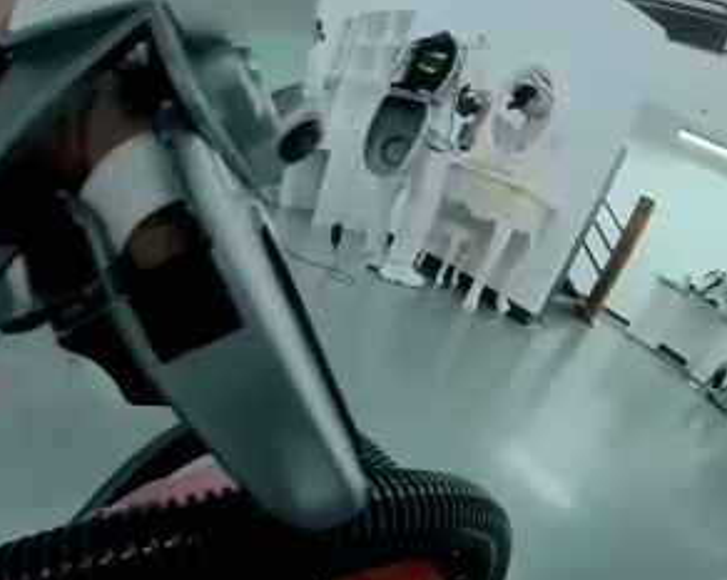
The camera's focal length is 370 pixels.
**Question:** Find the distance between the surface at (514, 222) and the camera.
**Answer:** 2.10 m

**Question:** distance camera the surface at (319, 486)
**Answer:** 0.08 m

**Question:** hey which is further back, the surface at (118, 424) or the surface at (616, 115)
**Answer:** the surface at (616, 115)

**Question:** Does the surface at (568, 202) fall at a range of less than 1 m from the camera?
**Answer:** no

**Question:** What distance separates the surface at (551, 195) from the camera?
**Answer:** 2.30 m

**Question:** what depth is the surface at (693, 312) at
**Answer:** 3.32 m

